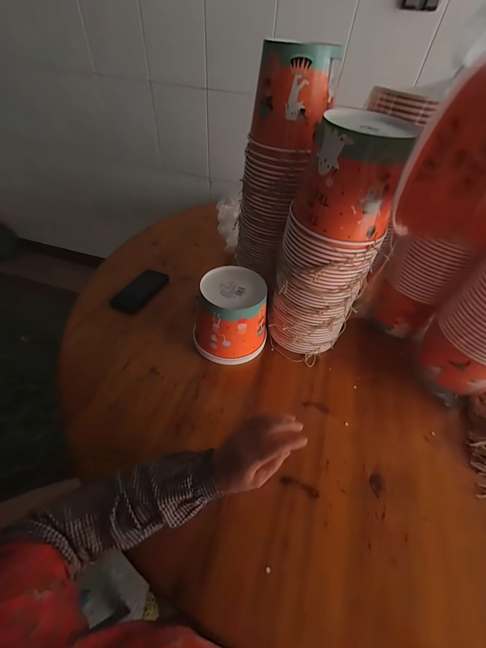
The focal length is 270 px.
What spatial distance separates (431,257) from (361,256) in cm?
19.6

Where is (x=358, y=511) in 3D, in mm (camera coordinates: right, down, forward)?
(176, 286, 407)

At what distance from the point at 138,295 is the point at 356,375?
0.555 metres

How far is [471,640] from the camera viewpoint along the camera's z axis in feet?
1.059

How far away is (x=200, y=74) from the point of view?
1.027m

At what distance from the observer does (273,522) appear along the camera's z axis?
0.391m

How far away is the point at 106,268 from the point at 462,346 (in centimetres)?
81.6

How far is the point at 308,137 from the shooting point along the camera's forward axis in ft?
1.498

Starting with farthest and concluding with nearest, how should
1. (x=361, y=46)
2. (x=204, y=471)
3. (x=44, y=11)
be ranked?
(x=44, y=11) > (x=361, y=46) > (x=204, y=471)

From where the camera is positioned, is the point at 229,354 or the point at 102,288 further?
the point at 102,288

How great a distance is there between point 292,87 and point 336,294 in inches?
13.27

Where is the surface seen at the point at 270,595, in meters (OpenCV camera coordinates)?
(0.035, 0.344, 0.340)

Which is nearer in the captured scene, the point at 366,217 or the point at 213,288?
the point at 366,217

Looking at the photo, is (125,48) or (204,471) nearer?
(204,471)

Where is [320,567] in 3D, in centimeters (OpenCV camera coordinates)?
(10.5, 33.1, 36.3)

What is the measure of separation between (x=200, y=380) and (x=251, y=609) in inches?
13.25

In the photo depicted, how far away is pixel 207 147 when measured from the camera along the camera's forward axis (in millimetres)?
1221

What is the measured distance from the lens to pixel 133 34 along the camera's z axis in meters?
1.034

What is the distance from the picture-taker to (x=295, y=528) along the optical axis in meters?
0.390

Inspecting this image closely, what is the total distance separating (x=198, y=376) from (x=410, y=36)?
3.878 ft

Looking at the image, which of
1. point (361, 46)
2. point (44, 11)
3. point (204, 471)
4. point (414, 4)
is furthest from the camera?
point (44, 11)

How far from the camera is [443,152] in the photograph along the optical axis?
228 mm

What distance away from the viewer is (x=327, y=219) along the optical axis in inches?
15.45
